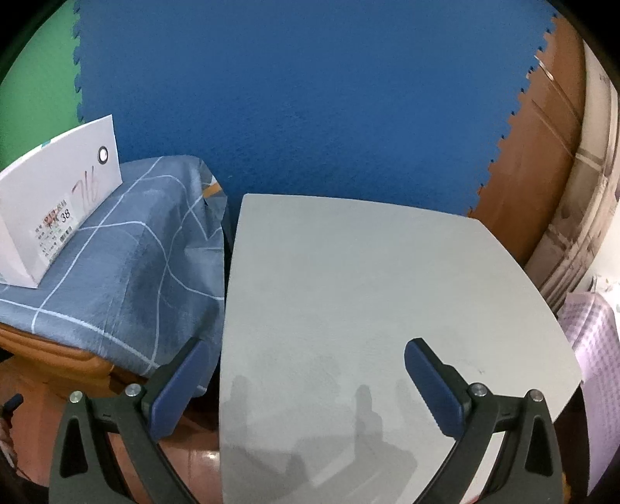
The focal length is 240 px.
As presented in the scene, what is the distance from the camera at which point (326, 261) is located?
232 millimetres

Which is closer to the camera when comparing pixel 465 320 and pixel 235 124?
pixel 465 320

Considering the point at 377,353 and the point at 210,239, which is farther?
the point at 210,239

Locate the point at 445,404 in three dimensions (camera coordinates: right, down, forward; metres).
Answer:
(0.051, 0.050, 0.065)

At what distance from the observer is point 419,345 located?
9.4 cm

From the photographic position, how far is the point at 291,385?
5.46 inches

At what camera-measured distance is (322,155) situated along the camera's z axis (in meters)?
0.414

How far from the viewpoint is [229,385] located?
13.2 centimetres

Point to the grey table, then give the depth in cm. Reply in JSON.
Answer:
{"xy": [368, 294], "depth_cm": 20.7}

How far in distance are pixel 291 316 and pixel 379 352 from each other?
0.073 metres

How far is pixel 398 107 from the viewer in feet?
1.144

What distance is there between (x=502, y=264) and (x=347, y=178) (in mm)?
334

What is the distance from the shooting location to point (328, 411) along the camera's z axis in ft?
0.419

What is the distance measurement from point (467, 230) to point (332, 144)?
29.2 cm

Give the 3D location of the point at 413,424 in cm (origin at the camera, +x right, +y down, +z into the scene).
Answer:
(7.2, 10.5, 12.1)

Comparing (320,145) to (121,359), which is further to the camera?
(320,145)

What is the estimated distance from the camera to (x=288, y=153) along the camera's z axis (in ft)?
1.332

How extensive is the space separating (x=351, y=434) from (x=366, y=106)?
0.464 metres
